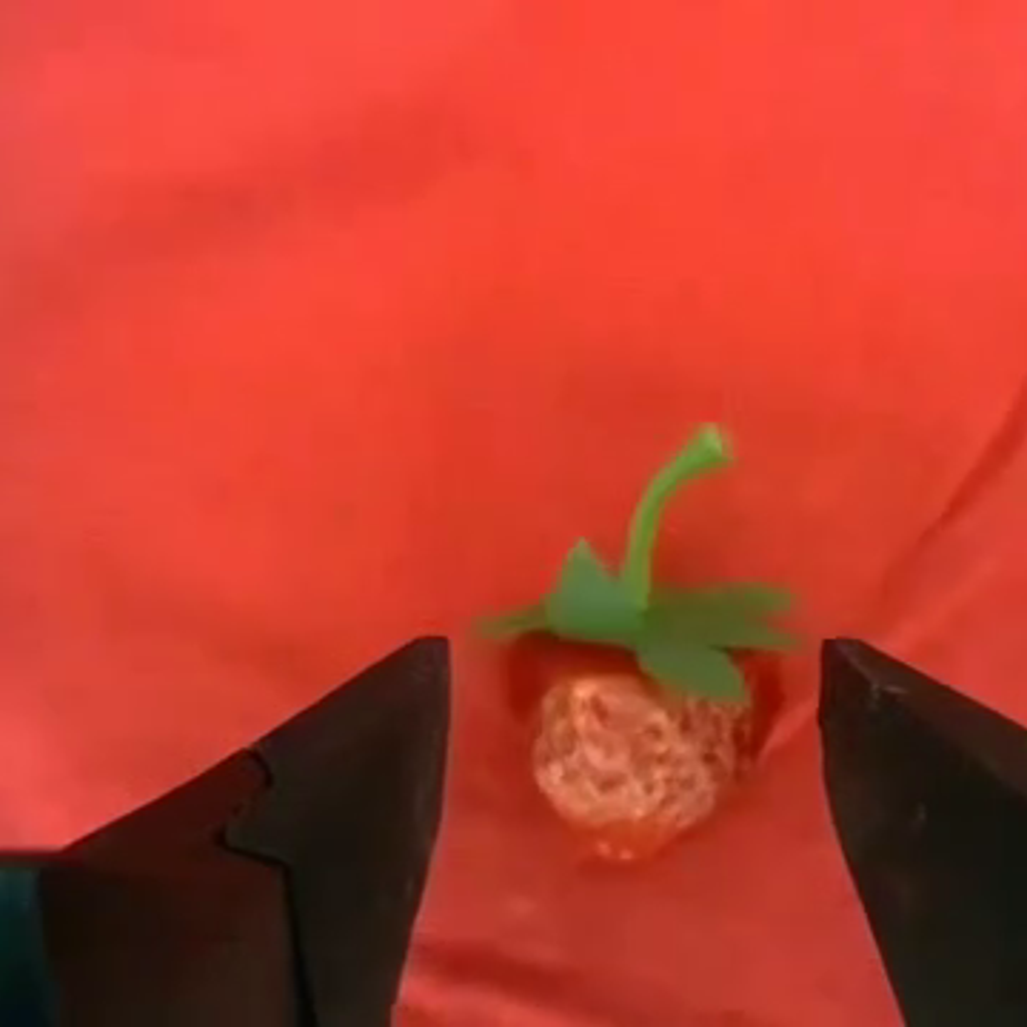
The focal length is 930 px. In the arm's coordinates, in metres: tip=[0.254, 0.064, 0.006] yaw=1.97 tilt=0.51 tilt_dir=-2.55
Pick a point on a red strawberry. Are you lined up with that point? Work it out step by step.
Red strawberry: pixel (631, 748)
Going straight down, the gripper lands at: (633, 684)
Gap right in the image ≈ 0.000 m
Gap up in the image ≈ -0.008 m
Image right, in the arm's axes = (cos(yaw), sin(yaw)) = (cos(1.97), sin(1.97)) = (-0.389, 0.921)
Image up, in the arm's axes = (-sin(yaw), cos(yaw)) = (-0.921, -0.389)
Move = gap right × image right + gap up × image up = 0.000 × (-0.389, 0.921) + (-0.008) × (-0.921, -0.389) = (0.007, 0.003) m
New position = tip + move = (0.254, 0.064) + (0.007, 0.003) = (0.261, 0.067) m
Length of the move = √(0.007² + 0.003²) = 0.008 m
Lined up (within 0.02 m)? 0.008 < 0.02, so yes
